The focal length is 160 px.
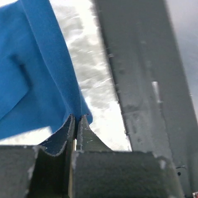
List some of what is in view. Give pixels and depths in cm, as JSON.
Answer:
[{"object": "pinched cloth", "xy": [73, 107], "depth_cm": 14.5}]

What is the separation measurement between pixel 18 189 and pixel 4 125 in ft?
0.912

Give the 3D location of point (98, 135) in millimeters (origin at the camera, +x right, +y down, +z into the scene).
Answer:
(-1, 64, 285)

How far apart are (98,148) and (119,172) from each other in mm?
47

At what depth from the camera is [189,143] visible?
0.290 metres

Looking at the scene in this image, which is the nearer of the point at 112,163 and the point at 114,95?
the point at 112,163

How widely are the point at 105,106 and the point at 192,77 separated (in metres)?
0.157

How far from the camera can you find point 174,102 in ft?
0.940

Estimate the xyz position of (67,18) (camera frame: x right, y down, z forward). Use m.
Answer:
(-0.055, -0.139, 0.277)

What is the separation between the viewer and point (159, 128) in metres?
0.287

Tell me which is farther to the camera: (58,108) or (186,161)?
(186,161)

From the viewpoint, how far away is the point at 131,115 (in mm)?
285

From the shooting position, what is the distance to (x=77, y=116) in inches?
5.56

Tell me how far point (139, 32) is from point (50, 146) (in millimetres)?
264

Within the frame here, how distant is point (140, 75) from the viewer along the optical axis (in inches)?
11.15

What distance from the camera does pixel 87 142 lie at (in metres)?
0.085

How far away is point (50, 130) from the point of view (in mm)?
274

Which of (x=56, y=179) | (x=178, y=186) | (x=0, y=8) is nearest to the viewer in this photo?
(x=178, y=186)
